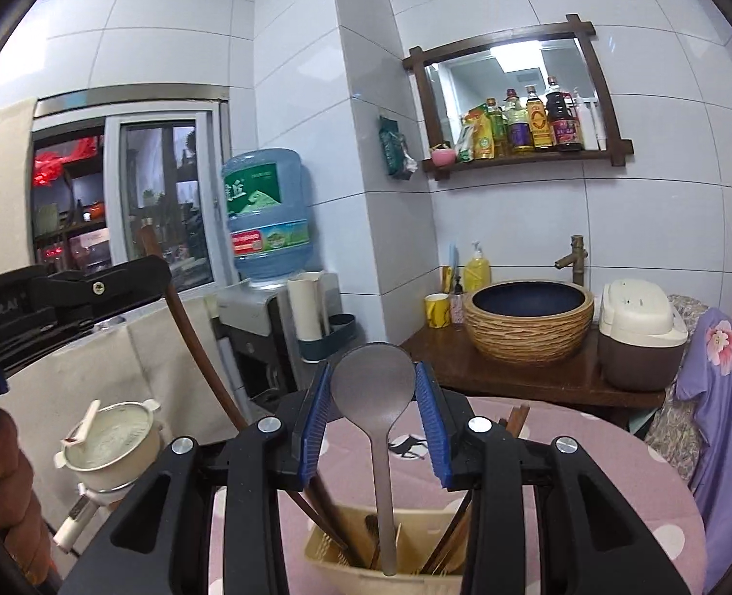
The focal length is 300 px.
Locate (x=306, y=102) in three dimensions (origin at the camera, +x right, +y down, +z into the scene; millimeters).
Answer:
(-202, -643, 818)

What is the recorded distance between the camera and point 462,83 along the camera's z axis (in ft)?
2.797

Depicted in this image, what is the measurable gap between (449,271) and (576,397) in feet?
2.159

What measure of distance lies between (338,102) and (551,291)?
87.2cm

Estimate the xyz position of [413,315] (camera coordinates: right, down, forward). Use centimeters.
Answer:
(16.0, 6.1, 100.2)

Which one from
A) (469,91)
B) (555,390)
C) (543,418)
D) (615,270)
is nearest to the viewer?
(543,418)

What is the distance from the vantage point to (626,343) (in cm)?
40.7

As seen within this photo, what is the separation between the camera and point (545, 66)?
0.641 metres

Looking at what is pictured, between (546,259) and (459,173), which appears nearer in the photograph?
(546,259)

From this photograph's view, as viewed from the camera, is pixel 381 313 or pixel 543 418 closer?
pixel 543 418

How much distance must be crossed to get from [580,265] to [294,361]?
0.912 meters

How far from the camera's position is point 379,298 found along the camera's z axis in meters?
0.869

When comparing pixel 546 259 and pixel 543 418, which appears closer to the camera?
pixel 543 418

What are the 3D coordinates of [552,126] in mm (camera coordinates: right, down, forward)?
(553, -511, 649)

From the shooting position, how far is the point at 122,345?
2.227 ft

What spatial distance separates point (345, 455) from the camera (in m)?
0.489

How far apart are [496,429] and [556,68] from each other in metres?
1.151

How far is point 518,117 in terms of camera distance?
28.47 inches

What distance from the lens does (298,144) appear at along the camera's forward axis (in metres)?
0.891

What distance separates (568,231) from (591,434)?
2.268 feet

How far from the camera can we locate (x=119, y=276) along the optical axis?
0.284 feet

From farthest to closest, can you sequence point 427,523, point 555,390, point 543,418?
point 555,390 → point 543,418 → point 427,523

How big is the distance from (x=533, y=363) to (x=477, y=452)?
2.209 ft
